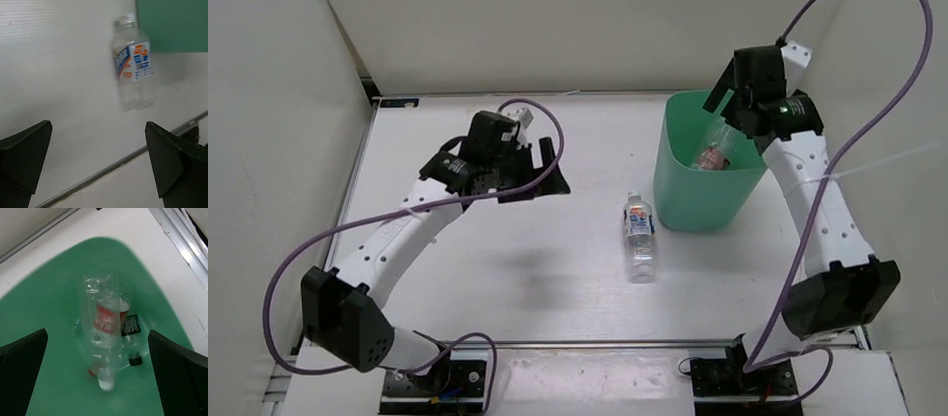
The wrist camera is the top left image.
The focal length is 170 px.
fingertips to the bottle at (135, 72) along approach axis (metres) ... 0.186
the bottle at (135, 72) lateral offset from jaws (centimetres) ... right: 6.7
